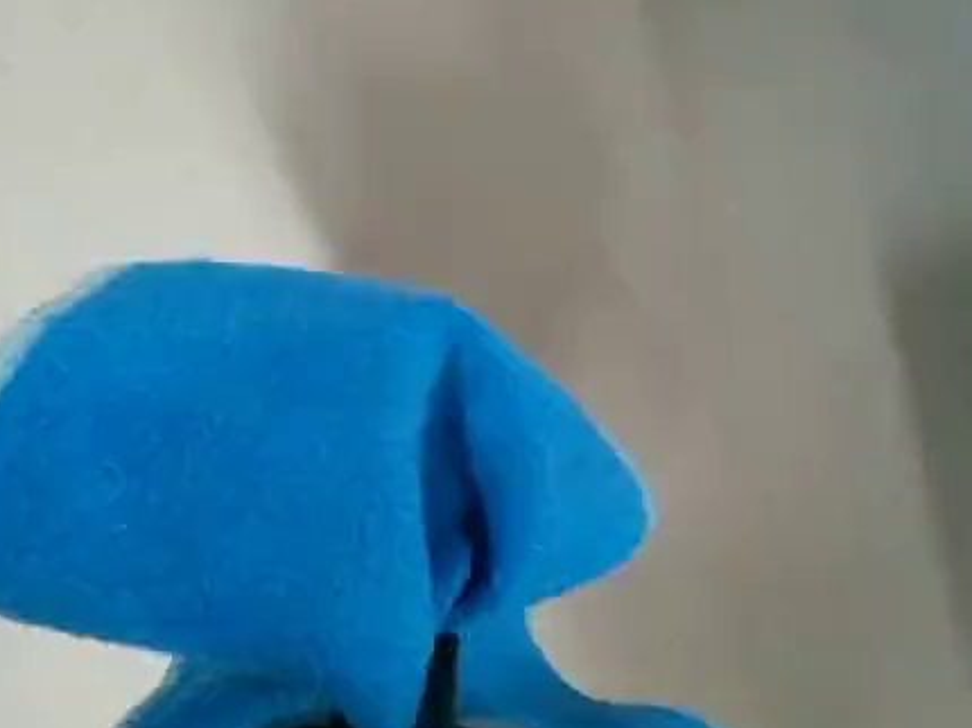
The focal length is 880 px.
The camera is thirty-seven centimetres above the tabletop.
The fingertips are twenty-three centimetres off the tabletop.
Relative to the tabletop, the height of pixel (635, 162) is zero centimetres.
